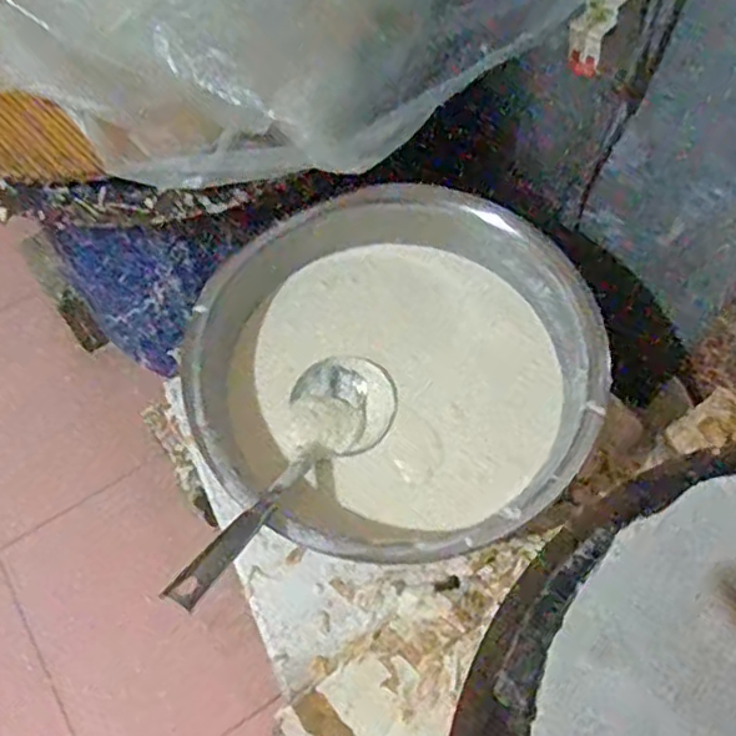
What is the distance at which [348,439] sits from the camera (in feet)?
2.46

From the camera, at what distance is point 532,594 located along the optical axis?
0.48 metres

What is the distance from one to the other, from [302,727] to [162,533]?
58.0cm

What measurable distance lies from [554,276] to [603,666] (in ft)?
1.48

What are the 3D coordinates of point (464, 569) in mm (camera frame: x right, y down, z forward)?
(97, 201, 755)

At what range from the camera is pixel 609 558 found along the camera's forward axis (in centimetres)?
48.2

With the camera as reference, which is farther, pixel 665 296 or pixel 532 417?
pixel 665 296

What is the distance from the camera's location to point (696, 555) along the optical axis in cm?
47.6

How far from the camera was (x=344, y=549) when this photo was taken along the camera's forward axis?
632 millimetres

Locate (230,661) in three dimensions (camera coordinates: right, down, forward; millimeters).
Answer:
(-211, 451, 1159)

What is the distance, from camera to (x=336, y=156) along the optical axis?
2.585ft

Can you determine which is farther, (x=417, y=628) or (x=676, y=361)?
(x=676, y=361)

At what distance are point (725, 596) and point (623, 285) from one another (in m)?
0.47

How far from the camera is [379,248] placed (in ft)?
2.70

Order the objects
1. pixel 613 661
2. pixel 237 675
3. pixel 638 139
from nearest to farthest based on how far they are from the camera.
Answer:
pixel 613 661 → pixel 638 139 → pixel 237 675

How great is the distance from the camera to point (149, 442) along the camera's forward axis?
120.4 cm

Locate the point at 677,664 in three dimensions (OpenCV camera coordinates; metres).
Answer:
(0.187, 0.179, 0.457)

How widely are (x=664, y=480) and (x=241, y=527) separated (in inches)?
12.72

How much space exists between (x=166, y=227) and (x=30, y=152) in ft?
0.59

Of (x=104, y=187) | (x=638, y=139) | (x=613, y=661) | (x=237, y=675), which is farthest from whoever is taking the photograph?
(x=237, y=675)

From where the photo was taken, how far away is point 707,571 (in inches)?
18.52

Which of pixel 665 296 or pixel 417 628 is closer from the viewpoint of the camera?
pixel 417 628

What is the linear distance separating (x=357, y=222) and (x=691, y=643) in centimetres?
52.6
